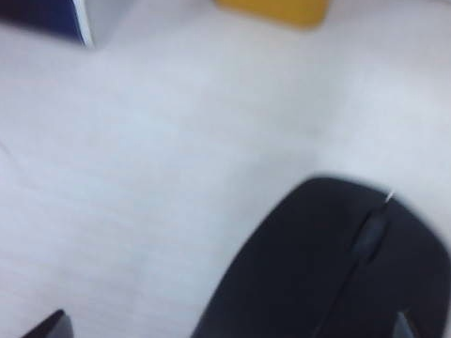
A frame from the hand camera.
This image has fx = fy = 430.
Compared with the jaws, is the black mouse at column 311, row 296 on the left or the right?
right

